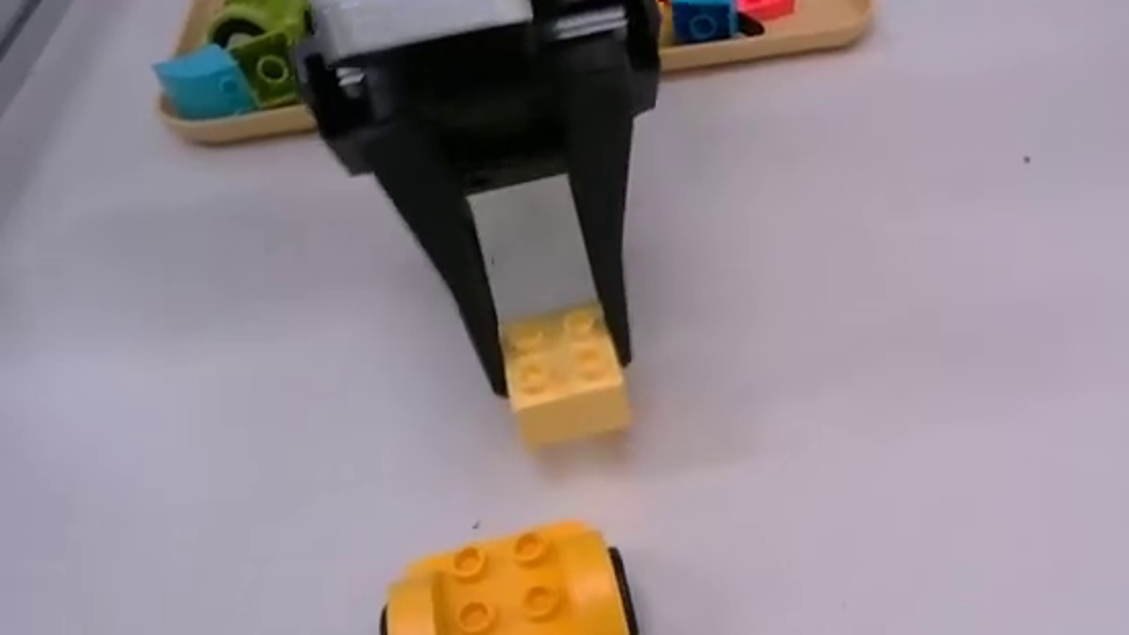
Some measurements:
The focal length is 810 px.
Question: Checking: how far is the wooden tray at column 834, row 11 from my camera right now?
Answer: Close to 17.8 inches.

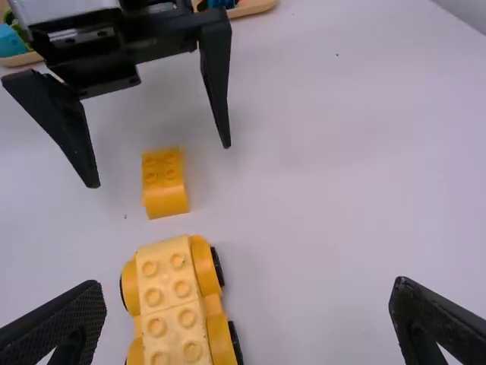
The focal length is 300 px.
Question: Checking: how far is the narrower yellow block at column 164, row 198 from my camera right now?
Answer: Close to 8.8 inches.

